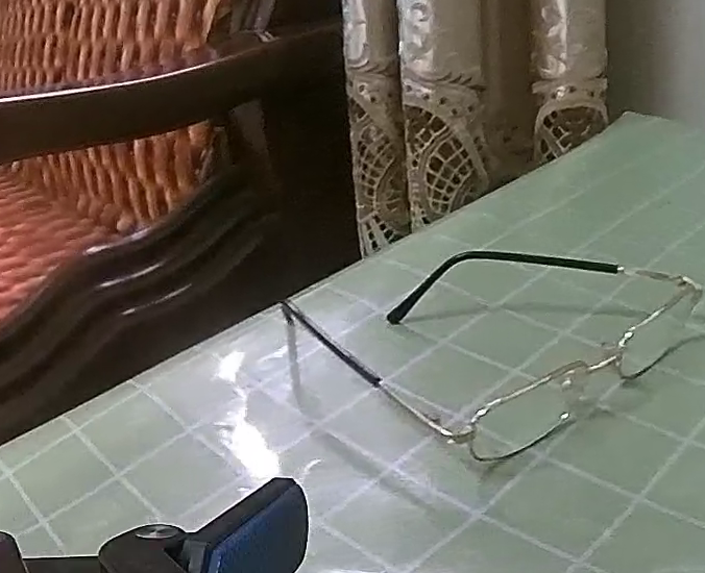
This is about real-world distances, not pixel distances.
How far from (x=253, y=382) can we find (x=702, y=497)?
0.567 ft

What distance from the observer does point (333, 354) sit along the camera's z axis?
314 millimetres

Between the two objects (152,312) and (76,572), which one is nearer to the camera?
(76,572)

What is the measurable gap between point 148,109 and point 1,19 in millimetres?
961

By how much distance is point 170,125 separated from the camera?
23.00 inches

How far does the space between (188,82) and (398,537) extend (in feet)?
1.472

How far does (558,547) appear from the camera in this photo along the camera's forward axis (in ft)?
0.683

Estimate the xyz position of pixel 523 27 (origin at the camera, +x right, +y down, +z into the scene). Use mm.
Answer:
(130, -208, 590)

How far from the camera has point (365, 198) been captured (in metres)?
0.648

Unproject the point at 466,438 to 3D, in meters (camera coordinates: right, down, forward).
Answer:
(0.038, 0.051, 0.258)

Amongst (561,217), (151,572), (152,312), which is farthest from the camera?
(152,312)

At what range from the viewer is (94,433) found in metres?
0.289

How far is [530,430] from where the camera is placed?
0.256 m

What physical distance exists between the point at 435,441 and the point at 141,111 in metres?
0.400

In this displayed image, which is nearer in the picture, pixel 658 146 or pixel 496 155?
pixel 658 146

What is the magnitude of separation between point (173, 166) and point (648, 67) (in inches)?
18.56

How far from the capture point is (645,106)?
609 mm

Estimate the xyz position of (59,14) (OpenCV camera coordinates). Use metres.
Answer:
(-0.451, -0.395, 1.057)

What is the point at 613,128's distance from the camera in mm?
534

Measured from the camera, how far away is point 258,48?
62.0cm

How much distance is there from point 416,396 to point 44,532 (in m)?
0.143

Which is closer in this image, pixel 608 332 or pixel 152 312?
pixel 608 332

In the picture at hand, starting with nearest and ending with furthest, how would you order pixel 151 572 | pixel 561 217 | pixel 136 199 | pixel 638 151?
1. pixel 151 572
2. pixel 561 217
3. pixel 638 151
4. pixel 136 199
